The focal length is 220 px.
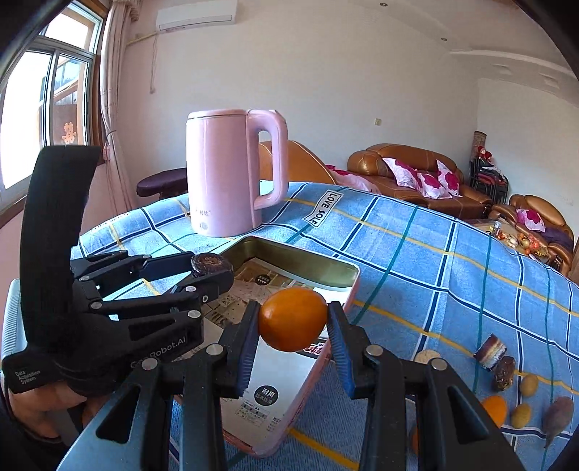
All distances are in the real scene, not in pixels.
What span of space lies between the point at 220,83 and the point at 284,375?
2.324m

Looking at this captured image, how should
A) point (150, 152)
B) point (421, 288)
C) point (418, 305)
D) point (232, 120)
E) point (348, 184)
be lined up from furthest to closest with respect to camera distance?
point (150, 152) → point (348, 184) → point (232, 120) → point (421, 288) → point (418, 305)

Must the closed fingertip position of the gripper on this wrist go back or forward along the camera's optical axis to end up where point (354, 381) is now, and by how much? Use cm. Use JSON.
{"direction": "back", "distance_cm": 6.5}

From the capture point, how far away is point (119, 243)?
312 millimetres

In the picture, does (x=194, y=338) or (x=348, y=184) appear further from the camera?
(x=348, y=184)

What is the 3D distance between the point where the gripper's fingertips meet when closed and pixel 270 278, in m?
0.148

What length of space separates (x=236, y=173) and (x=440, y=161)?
313.4 cm

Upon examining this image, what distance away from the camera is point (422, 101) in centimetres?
217.3

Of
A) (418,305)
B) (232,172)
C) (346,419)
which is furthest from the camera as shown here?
(232,172)

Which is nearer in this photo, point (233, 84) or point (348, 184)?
point (348, 184)

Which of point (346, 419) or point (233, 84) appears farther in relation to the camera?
point (233, 84)

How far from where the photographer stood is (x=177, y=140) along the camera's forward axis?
5.774ft

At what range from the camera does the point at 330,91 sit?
1923mm

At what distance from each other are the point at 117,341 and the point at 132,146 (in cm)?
239.3

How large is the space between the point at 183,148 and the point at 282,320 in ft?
7.392

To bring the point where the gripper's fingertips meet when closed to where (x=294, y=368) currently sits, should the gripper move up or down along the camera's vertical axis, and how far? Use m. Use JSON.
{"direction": "down", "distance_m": 0.065}

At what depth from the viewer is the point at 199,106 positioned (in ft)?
5.463

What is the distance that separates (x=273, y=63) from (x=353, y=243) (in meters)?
2.270

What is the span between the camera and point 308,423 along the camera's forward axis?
129 mm

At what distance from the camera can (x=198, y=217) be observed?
359 mm

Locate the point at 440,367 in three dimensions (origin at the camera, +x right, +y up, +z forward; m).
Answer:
(0.055, -0.044, 0.060)

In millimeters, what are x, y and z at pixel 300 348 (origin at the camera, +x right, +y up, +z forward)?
(5, -52, 108)

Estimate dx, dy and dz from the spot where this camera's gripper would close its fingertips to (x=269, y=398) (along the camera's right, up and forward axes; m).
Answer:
(-0.019, -0.080, 0.017)

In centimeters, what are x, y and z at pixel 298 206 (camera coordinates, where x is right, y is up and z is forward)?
(1.2, 8.3, 42.6)

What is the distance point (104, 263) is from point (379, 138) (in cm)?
286.1

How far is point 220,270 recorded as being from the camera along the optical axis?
166mm

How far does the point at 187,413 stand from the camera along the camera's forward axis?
0.045 meters
